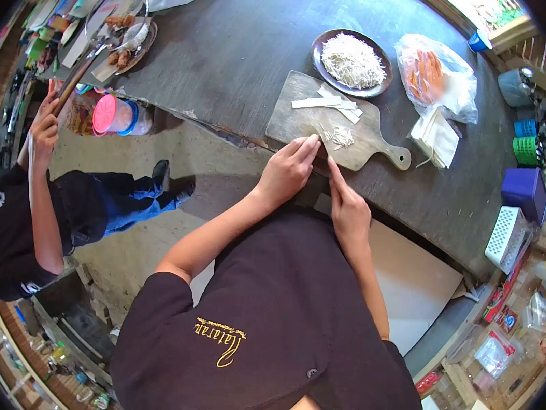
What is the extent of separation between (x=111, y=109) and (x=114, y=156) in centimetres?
71.2

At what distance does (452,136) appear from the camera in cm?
34.7

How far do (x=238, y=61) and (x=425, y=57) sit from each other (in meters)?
0.445

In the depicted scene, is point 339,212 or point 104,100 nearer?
point 339,212

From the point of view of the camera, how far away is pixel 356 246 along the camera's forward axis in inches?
13.86

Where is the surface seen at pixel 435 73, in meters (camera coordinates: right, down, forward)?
(0.398, -0.324, 0.317)

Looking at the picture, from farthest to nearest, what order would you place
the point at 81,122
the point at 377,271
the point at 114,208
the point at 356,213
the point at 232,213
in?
the point at 81,122 > the point at 114,208 > the point at 377,271 > the point at 232,213 > the point at 356,213

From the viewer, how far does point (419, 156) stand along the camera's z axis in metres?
0.400

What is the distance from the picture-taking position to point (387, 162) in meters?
0.410

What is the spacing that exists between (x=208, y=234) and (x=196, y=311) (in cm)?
16.3

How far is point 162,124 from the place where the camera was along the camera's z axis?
1.377 m

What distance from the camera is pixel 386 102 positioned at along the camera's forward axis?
0.389 m

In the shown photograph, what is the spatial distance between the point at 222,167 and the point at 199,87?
103.5cm

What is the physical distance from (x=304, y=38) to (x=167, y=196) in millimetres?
1288

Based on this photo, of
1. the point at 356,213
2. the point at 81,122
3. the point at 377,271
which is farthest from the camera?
the point at 81,122

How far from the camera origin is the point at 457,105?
0.950 ft

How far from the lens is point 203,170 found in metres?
1.382

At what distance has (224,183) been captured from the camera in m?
1.440

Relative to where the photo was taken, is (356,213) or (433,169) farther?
(433,169)

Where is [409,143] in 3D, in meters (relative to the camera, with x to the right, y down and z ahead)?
(0.315, -0.144, 0.397)

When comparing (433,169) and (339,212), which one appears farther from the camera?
(433,169)

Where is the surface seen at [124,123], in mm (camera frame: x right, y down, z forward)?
(-1053, -587, 1136)

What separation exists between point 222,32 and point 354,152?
0.434 m
